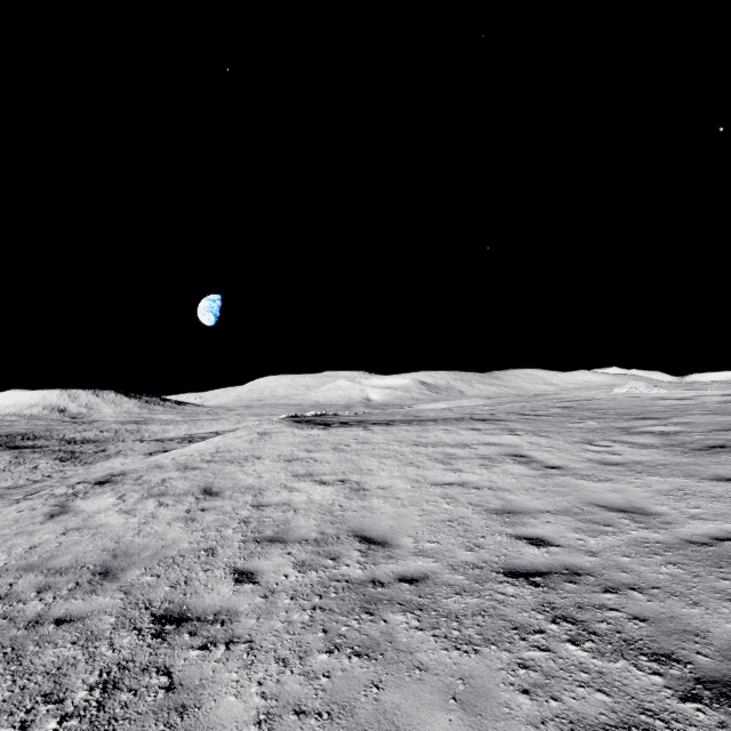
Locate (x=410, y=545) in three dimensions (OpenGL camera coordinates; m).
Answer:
(0.68, -2.71, -5.50)

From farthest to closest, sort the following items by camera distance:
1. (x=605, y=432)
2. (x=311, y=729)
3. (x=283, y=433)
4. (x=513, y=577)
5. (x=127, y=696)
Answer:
(x=283, y=433)
(x=605, y=432)
(x=513, y=577)
(x=127, y=696)
(x=311, y=729)

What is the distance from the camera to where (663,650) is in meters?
2.85

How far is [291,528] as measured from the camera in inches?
264

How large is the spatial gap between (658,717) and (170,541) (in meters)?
7.02

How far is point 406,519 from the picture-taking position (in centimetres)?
658

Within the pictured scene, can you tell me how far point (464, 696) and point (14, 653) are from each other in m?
4.52

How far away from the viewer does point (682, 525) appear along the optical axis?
5.22 m

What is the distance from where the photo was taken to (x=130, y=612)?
4391 mm

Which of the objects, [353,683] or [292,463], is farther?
[292,463]

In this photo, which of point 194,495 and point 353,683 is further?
point 194,495

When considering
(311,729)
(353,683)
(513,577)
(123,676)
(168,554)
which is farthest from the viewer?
(168,554)

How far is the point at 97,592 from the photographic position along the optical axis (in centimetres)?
499

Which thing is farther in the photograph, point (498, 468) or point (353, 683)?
point (498, 468)

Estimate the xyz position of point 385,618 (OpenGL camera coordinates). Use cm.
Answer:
(20, -257, -371)

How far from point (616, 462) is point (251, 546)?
8368 millimetres

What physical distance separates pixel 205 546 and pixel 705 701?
6382mm

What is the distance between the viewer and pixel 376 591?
4312 mm

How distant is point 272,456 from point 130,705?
10.7 meters

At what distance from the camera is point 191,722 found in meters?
2.70

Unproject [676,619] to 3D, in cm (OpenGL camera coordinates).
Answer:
(273, -223, -321)

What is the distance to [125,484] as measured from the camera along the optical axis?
12734 millimetres

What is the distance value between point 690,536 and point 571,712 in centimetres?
396
